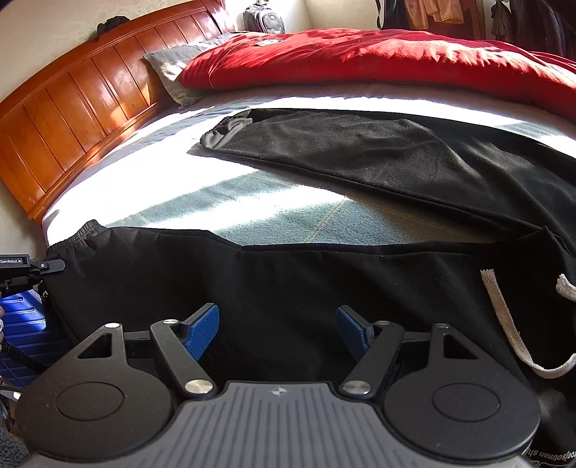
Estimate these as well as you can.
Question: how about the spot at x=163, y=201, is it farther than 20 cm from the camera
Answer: yep

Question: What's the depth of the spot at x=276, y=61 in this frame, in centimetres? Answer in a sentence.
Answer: From the lens, the spot at x=276, y=61 is about 68.3 cm away.

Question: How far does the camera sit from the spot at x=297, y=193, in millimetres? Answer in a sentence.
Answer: Relative to the camera, the spot at x=297, y=193 sits at a depth of 320 mm.

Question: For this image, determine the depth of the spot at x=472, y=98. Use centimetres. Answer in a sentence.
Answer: Relative to the camera, the spot at x=472, y=98 sits at a depth of 39.5 cm.

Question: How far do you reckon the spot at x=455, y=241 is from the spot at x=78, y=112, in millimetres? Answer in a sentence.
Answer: The spot at x=455, y=241 and the spot at x=78, y=112 are 1318 mm apart.

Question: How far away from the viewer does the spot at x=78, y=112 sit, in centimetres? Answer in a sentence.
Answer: The depth of the spot at x=78, y=112 is 80.0 cm.

